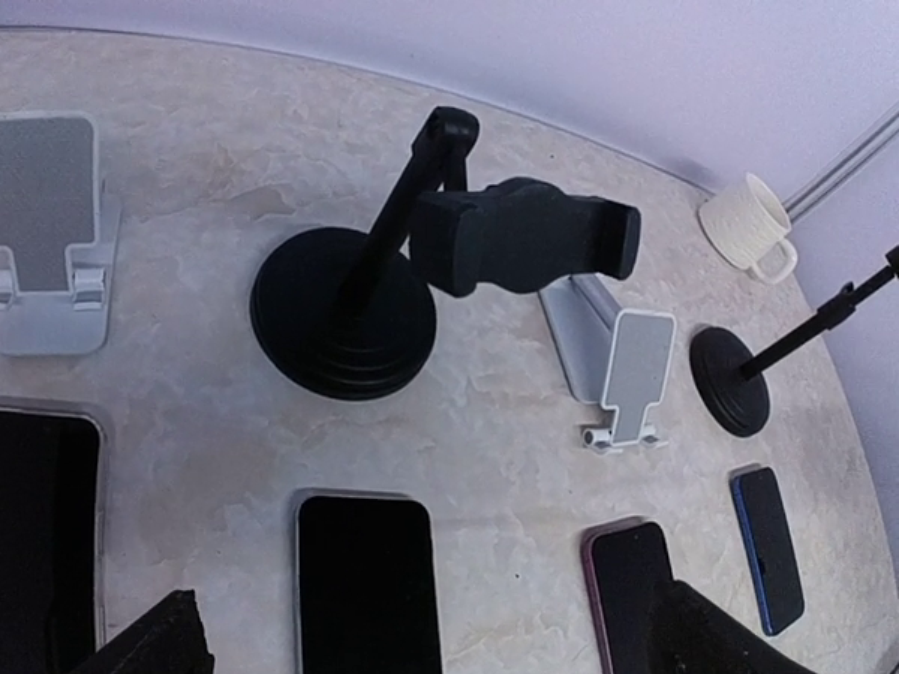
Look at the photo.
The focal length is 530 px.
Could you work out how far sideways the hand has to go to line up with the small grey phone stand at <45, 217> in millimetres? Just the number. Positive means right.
-172
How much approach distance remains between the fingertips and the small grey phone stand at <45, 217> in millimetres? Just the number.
142
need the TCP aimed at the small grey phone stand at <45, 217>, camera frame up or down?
up
